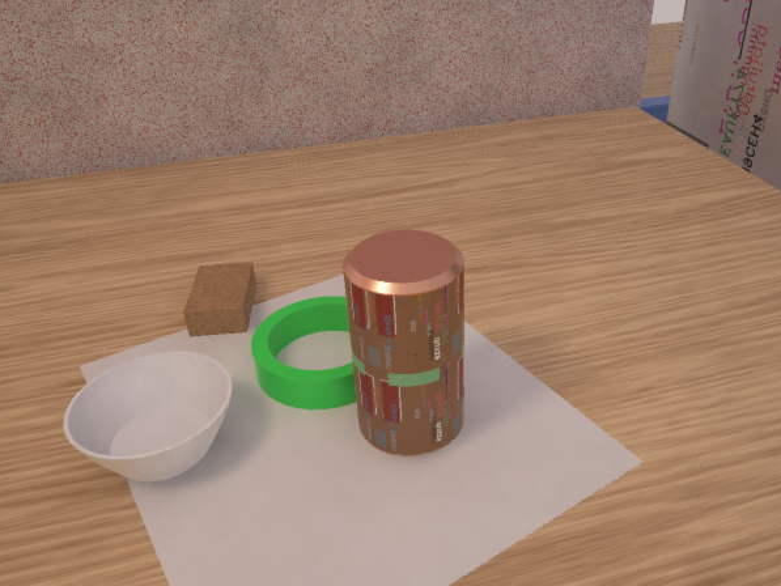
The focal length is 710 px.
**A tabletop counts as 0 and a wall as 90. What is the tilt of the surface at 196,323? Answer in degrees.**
around 90°

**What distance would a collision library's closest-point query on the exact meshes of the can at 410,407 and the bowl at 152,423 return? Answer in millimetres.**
around 72 millimeters

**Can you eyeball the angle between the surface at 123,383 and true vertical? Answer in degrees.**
around 24°

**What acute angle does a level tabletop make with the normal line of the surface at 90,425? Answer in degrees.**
around 27°

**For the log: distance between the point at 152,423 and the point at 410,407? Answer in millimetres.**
around 168 millimeters

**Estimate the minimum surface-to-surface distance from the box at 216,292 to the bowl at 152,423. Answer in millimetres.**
around 69 millimeters

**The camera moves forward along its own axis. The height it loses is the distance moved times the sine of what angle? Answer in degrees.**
around 33°

